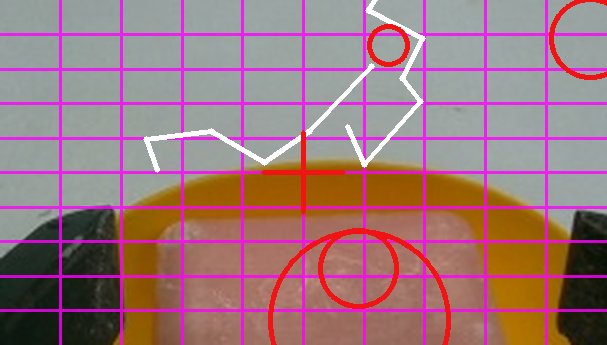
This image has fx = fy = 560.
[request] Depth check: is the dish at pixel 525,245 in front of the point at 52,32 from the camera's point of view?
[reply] yes
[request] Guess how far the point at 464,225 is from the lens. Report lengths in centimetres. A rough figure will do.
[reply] about 13 cm
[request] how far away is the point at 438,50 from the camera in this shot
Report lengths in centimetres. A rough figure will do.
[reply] about 24 cm
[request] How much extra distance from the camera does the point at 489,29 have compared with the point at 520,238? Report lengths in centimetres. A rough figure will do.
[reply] about 11 cm
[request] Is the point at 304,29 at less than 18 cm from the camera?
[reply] no
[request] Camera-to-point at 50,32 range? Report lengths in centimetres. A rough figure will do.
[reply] about 23 cm
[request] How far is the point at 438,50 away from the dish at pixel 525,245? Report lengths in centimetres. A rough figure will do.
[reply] about 13 cm
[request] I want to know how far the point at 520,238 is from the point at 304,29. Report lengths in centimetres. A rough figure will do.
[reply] about 14 cm
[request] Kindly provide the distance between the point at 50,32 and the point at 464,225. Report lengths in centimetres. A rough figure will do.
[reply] about 19 cm
